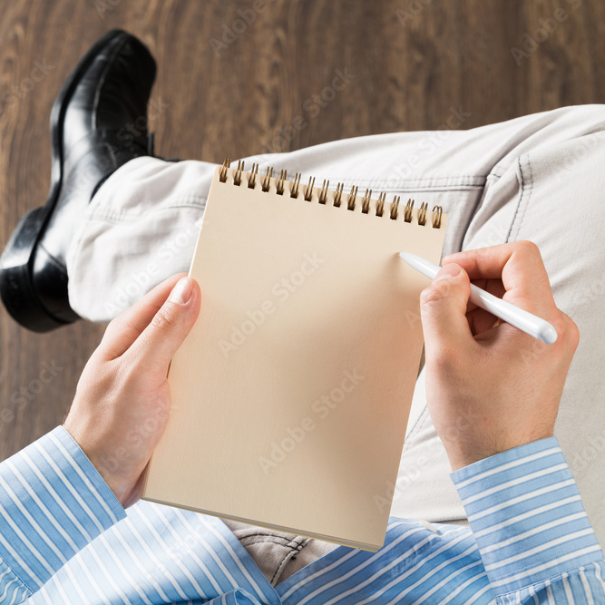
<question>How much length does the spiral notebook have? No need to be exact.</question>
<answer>Probably 0.21 meters.</answer>
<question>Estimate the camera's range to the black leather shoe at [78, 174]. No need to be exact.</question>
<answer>The camera is 0.86 meters from the black leather shoe at [78, 174].</answer>
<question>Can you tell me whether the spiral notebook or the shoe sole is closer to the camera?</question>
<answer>The spiral notebook is closer.</answer>
